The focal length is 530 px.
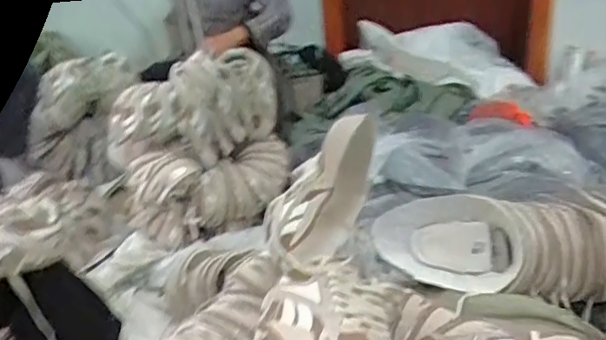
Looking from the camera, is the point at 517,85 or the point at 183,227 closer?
the point at 183,227

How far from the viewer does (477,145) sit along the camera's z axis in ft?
4.536

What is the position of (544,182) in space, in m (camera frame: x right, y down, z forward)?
(0.586, 0.031, 1.280)

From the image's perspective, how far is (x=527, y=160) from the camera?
130.5cm

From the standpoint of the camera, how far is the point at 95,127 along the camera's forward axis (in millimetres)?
1702

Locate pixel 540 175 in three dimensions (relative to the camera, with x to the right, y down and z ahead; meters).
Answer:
(0.574, 0.014, 1.276)

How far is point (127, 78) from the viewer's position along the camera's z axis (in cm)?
166.6

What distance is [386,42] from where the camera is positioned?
187.8cm

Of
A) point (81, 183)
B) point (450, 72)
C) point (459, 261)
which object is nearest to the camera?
point (459, 261)

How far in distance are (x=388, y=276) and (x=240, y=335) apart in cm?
48.5

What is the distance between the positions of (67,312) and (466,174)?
38.00 inches

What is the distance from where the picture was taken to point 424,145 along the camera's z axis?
138.2cm

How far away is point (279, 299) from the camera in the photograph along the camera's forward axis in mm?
552

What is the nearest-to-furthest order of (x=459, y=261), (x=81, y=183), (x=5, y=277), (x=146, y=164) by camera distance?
(x=5, y=277), (x=459, y=261), (x=146, y=164), (x=81, y=183)

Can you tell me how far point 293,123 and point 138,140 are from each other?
0.702 metres

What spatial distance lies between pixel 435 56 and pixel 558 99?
0.853 metres

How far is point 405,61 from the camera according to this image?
1952 millimetres

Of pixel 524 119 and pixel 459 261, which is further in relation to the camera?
pixel 524 119

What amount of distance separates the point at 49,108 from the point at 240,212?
79.8 cm

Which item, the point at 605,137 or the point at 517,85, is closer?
the point at 605,137

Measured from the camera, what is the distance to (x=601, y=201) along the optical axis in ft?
2.957

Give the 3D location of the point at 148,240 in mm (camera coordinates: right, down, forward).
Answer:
(-358, 163, 1218)

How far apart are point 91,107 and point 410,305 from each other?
4.392ft
